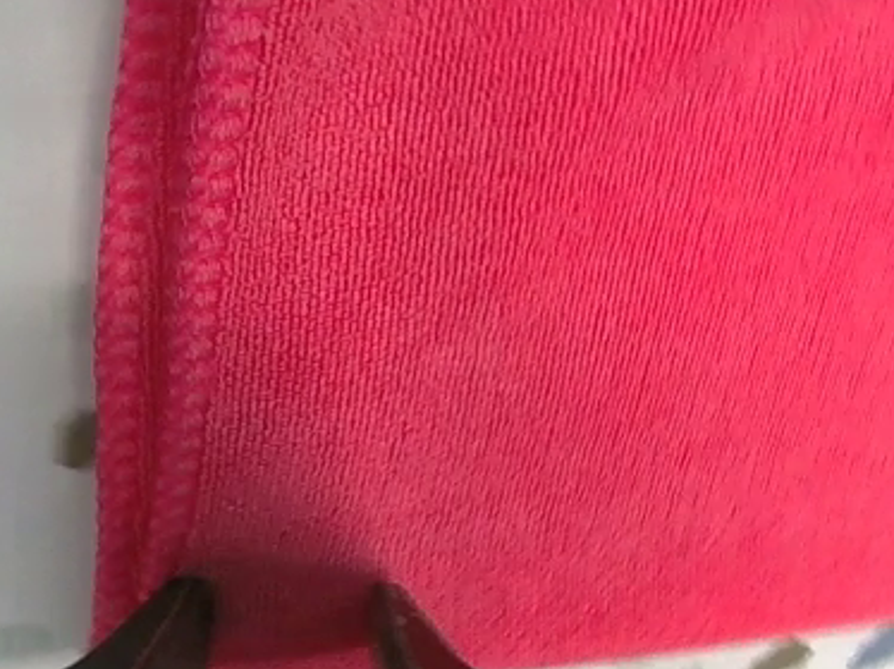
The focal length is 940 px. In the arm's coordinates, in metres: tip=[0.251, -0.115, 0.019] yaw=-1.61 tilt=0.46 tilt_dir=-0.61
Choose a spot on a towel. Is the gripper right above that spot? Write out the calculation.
Towel: pixel (594, 275)
Going straight down, the gripper lands at: (280, 588)
Error right in the picture ≈ 0.049 m
Error up in the picture ≈ 0.049 m
Picture right, in the arm's axes = (cos(yaw), sin(yaw)) = (cos(-1.61), sin(-1.61)) = (-0.039, -0.999)
Picture up, in the arm's axes = (-sin(yaw), cos(yaw)) = (0.999, -0.039)
Move = error right × picture right + error up × picture up = 0.049 × (-0.039, -0.999) + 0.049 × (0.999, -0.039) = (0.047, -0.051) m
Target = tip + move = (0.251, -0.115) + (0.047, -0.051) = (0.298, -0.166) m
Distance to move = √(0.047² + (-0.051)²) = 0.069 m
Lined up (within 0.02 m)? 0.069 ≥ 0.02, so no
